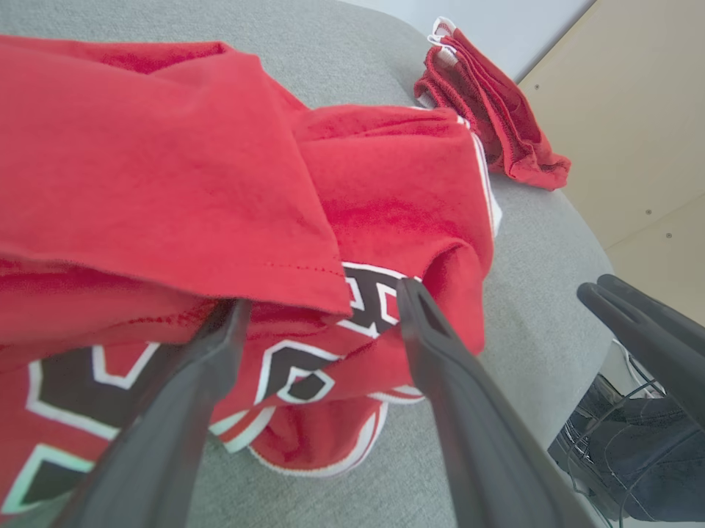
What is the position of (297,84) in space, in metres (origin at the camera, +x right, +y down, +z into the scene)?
(-0.039, -0.130, 0.258)

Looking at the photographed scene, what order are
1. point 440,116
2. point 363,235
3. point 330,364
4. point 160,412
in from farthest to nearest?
point 440,116 → point 363,235 → point 330,364 → point 160,412

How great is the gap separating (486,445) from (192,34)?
0.28m

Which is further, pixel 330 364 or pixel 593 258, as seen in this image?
pixel 593 258

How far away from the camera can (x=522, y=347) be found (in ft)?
0.86

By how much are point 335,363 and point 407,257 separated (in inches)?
1.89

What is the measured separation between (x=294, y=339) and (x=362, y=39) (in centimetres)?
38.2

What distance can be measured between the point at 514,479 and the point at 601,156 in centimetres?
115.7

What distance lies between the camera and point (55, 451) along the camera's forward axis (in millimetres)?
71

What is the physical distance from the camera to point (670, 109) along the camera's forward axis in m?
0.85

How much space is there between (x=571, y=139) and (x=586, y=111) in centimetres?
7.9

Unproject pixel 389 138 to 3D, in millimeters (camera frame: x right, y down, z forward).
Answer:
(14, -47, 136)

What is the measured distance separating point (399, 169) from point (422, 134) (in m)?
0.03

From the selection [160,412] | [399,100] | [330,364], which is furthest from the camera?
[399,100]

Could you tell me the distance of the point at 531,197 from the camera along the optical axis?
15.61 inches

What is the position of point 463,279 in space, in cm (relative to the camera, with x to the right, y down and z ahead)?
(4.3, 0.6, 14.0)

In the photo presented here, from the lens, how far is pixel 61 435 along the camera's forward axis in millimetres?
73

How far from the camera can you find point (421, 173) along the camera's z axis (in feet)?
0.45

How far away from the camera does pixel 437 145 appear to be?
14.0 centimetres

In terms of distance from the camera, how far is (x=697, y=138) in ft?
2.69

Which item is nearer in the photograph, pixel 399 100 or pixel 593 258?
pixel 399 100

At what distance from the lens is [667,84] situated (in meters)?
0.84

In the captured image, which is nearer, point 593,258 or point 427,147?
point 427,147
